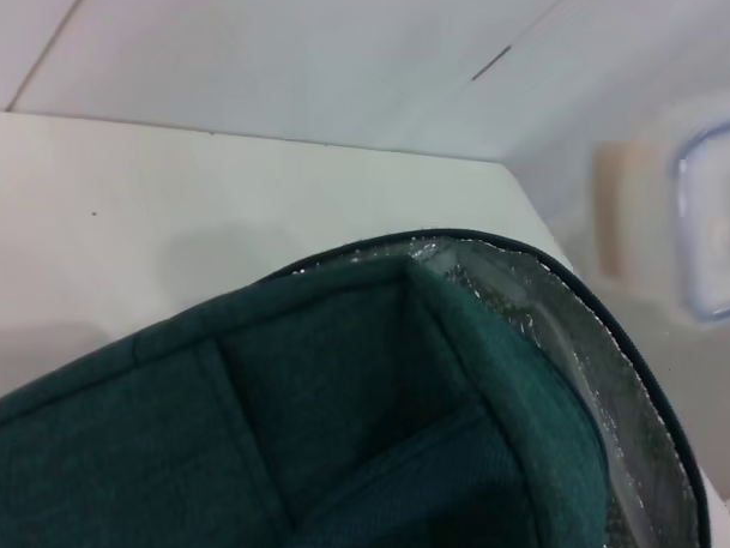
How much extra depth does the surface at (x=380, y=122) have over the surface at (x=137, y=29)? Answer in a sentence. Depth-wise, the surface at (x=380, y=122) exceeds the surface at (x=137, y=29) by 25.2 centimetres.
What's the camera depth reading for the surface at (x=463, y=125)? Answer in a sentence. Measured from the camera, the surface at (x=463, y=125) is 73.4 centimetres away.
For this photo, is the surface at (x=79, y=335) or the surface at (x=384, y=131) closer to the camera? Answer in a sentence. Of the surface at (x=79, y=335) and the surface at (x=384, y=131), the lower depth value goes to the surface at (x=79, y=335).
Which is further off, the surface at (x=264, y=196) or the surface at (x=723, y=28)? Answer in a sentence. Out of the surface at (x=264, y=196) and the surface at (x=723, y=28), the one further from the camera is the surface at (x=723, y=28).
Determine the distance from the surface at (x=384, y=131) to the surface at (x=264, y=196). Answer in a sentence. The surface at (x=384, y=131) and the surface at (x=264, y=196) are 17.5 centimetres apart.
